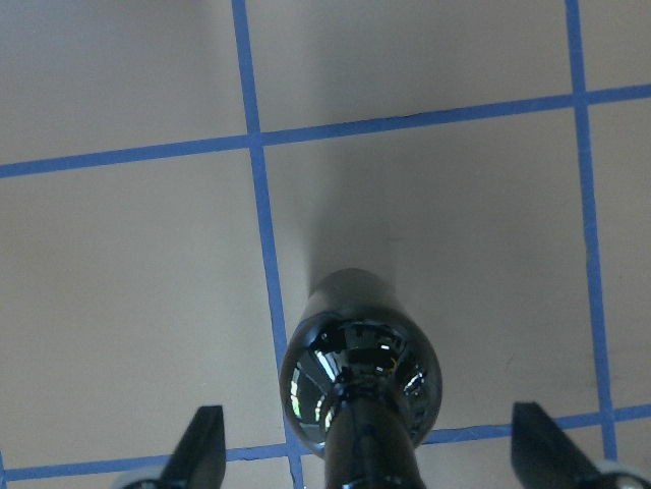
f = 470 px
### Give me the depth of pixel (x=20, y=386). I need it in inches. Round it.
Looks like 14 in.

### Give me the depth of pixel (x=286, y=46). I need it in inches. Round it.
Looks like 14 in.

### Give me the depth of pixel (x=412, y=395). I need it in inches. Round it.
Looks like 8 in.

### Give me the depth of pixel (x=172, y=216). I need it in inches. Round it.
Looks like 14 in.

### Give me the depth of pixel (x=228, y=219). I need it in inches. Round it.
Looks like 14 in.

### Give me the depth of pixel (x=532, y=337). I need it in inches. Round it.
Looks like 14 in.

